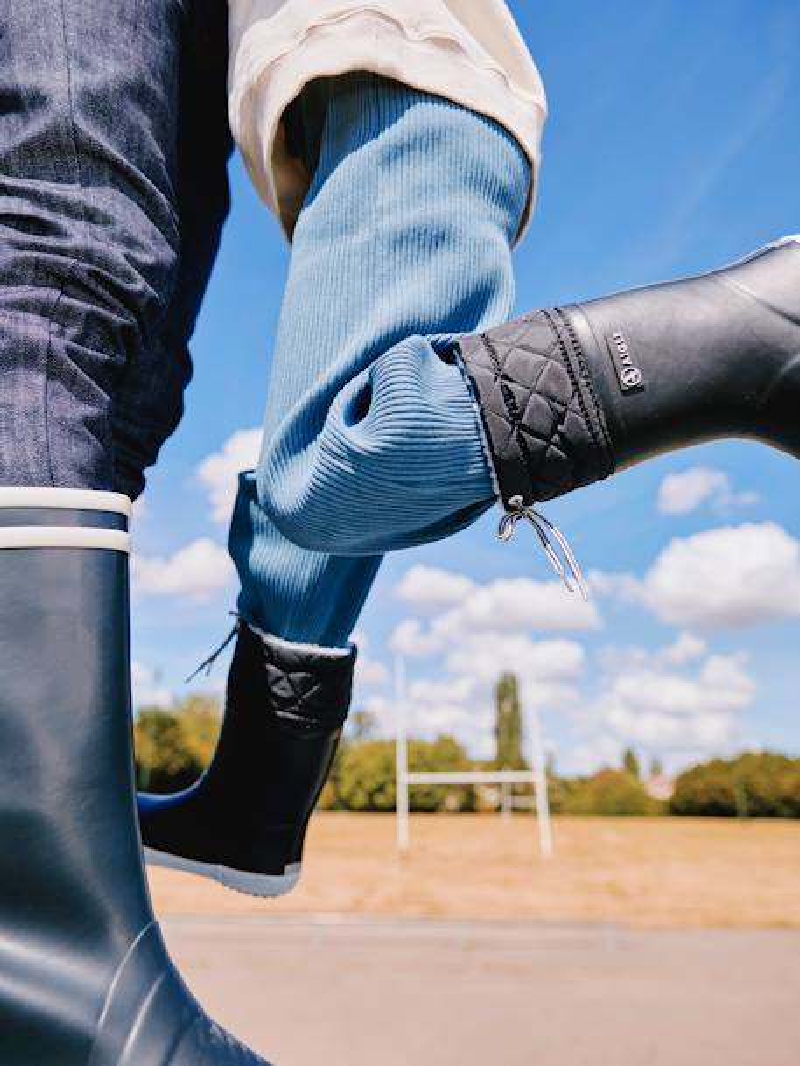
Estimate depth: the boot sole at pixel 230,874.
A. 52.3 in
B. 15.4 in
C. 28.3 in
A. 52.3 in
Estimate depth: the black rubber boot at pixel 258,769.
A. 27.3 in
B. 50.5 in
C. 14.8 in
B. 50.5 in
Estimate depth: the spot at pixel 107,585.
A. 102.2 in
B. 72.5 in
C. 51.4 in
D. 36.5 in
D. 36.5 in
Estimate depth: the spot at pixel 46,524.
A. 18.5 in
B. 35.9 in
B. 35.9 in
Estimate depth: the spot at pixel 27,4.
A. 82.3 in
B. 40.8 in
B. 40.8 in
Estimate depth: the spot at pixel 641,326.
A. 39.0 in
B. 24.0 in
A. 39.0 in
